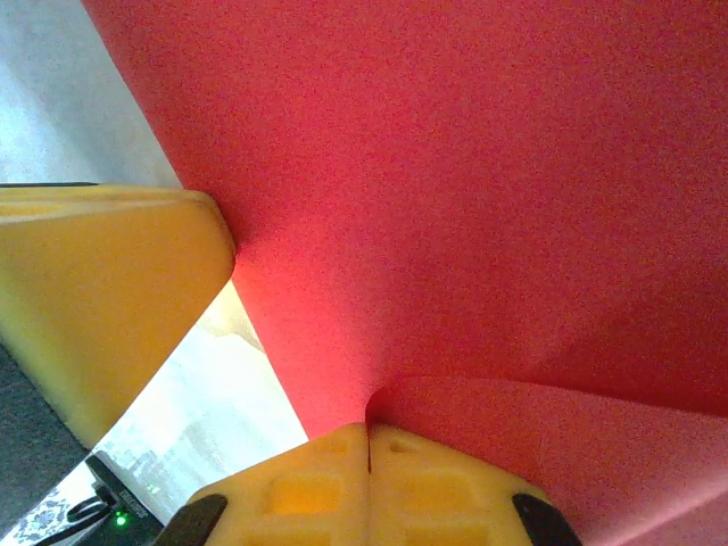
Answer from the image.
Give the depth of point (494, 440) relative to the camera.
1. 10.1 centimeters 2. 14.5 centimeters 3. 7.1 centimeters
3. 7.1 centimeters
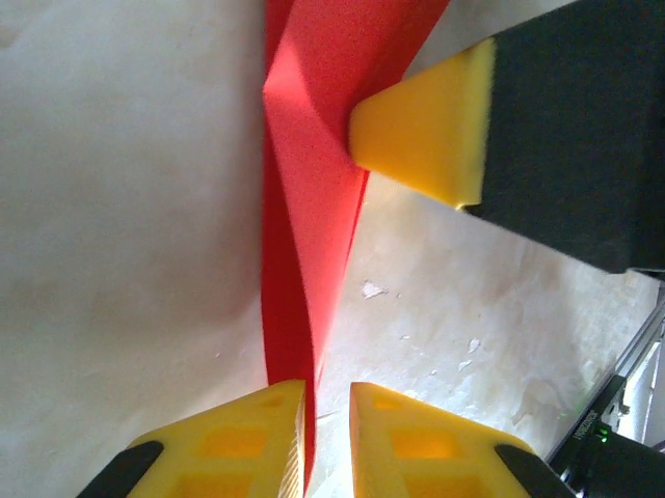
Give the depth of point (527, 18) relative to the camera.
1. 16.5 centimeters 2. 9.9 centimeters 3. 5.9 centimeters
1. 16.5 centimeters
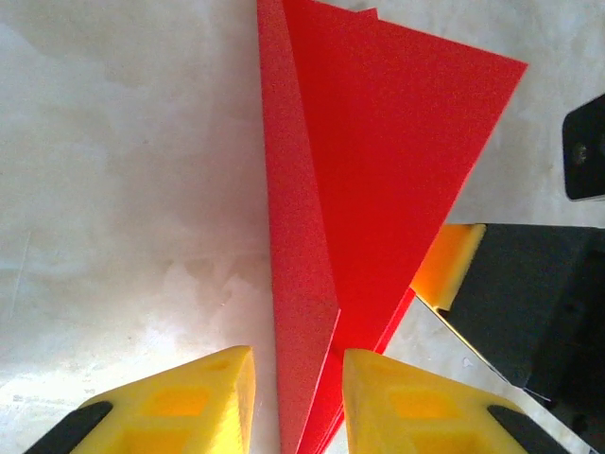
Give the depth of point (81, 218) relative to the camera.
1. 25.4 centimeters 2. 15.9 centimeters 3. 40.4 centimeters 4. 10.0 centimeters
4. 10.0 centimeters
